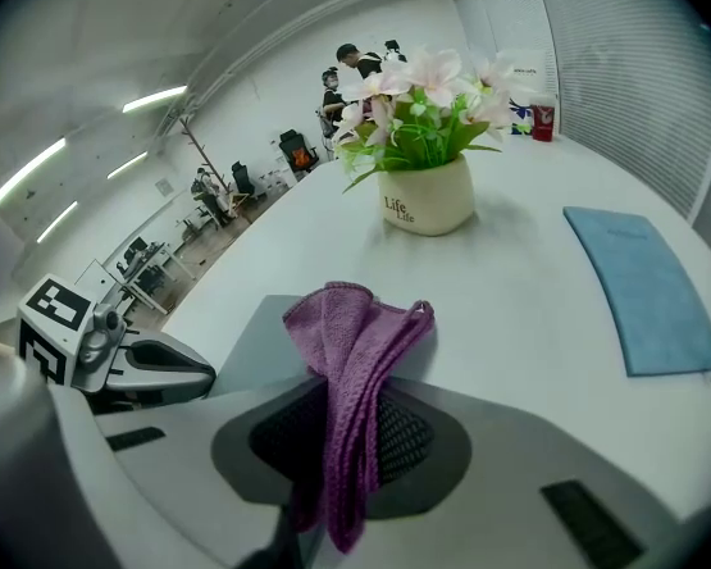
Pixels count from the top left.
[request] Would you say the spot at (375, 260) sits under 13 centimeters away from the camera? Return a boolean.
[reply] False
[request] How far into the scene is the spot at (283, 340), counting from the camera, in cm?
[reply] 17.1 centimeters
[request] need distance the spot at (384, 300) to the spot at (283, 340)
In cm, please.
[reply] 10.3 centimeters
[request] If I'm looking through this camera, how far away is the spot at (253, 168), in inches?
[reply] 154.4 inches
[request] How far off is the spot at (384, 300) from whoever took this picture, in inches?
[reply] 7.2 inches
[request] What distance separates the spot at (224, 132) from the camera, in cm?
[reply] 338.2 centimeters
